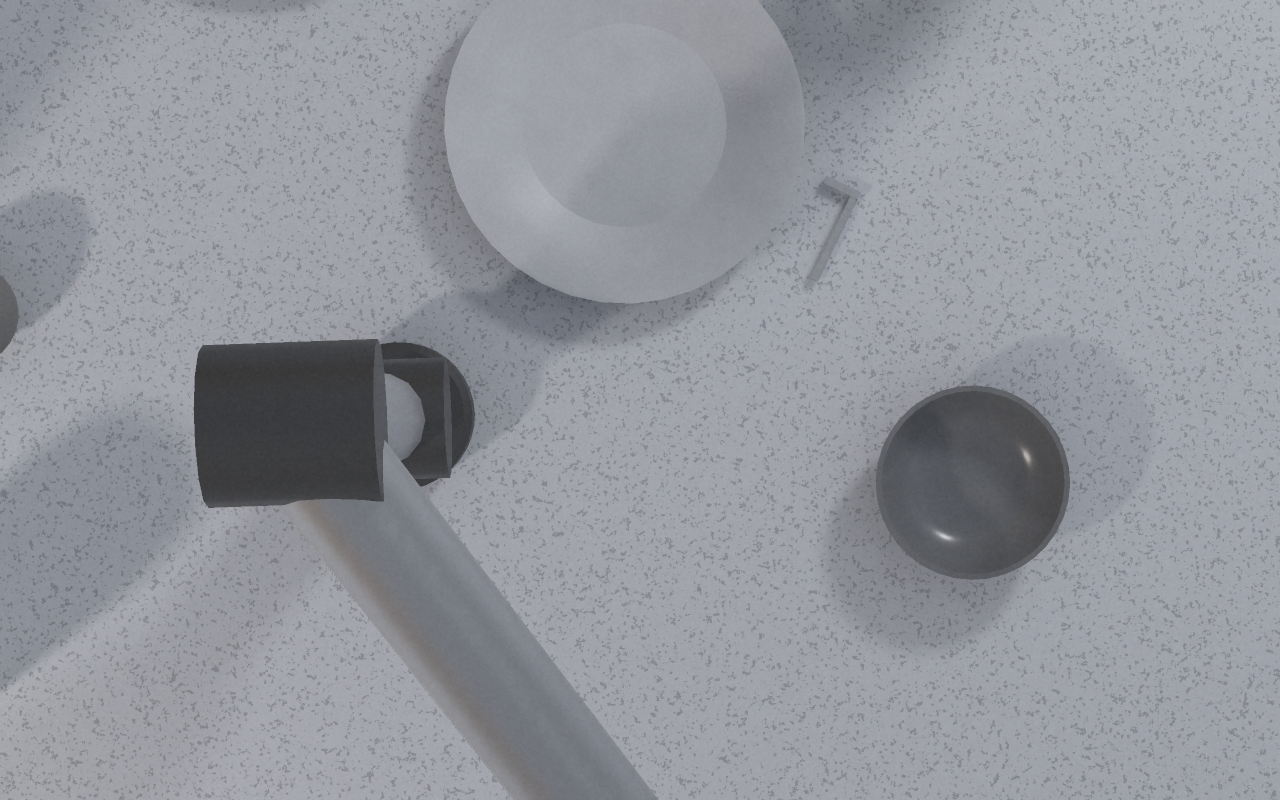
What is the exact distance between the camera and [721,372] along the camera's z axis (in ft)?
5.70

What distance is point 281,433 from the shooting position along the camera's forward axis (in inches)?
45.67

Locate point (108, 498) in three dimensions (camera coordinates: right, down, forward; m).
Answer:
(-0.293, 0.054, 1.737)

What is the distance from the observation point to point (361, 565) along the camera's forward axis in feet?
3.94

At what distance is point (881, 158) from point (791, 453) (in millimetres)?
170

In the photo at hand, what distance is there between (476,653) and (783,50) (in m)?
0.58

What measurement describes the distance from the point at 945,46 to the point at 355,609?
45.0 cm

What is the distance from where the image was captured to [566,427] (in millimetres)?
1737

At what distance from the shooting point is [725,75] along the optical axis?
1.73 m

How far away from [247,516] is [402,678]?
124 millimetres

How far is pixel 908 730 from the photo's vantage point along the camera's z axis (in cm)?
173.9

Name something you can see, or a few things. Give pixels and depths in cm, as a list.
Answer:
- plate (624, 139): 173.1 cm
- hex key (837, 225): 173.0 cm

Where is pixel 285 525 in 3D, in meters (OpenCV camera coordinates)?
(-0.196, 0.069, 1.737)

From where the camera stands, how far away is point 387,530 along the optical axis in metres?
1.19

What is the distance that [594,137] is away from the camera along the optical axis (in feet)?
5.68
